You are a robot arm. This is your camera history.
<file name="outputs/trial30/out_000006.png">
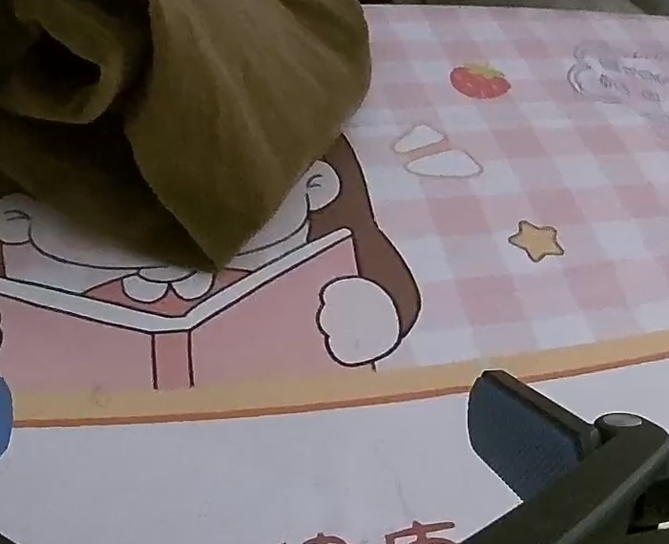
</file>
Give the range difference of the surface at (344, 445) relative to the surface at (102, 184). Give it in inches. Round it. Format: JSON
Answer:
{"value_in": -2}
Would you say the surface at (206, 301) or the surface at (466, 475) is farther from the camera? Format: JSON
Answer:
{"value": "surface at (206, 301)"}
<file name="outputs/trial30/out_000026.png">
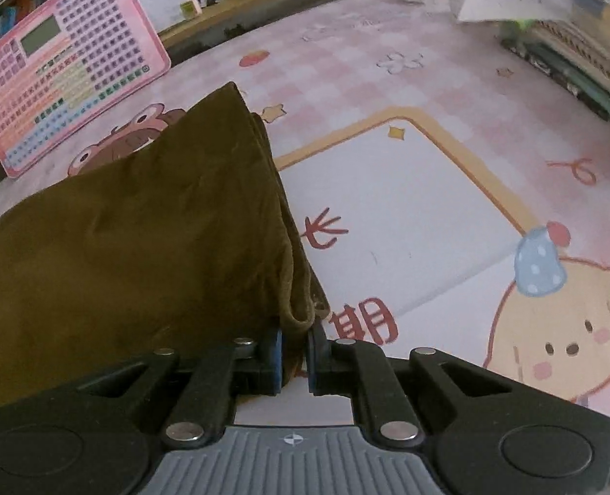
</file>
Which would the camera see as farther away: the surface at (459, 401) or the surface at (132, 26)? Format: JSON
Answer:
{"value": "surface at (132, 26)"}
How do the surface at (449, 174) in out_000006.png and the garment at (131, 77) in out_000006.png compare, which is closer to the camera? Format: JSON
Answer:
{"value": "garment at (131, 77) in out_000006.png"}
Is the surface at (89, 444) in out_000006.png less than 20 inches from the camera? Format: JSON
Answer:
{"value": true}
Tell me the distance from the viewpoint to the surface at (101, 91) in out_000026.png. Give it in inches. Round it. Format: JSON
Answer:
{"value_in": 18}
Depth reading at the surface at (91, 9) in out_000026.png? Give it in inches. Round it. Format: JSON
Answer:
{"value_in": 15}
